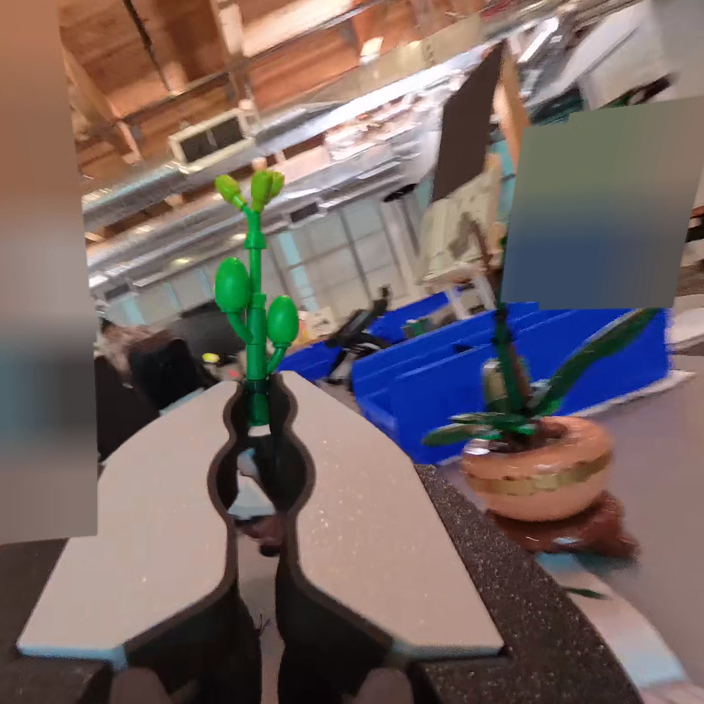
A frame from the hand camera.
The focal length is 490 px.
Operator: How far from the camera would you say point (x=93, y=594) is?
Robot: Close to 5.9 cm.
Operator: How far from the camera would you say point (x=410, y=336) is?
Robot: Close to 135.9 cm.
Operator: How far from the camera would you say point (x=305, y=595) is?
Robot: Close to 6.5 cm.
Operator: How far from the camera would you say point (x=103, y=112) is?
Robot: Close to 407.2 cm.
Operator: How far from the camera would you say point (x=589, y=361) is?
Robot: Close to 27.1 cm.
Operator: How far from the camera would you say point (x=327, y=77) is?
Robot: Close to 542.2 cm.
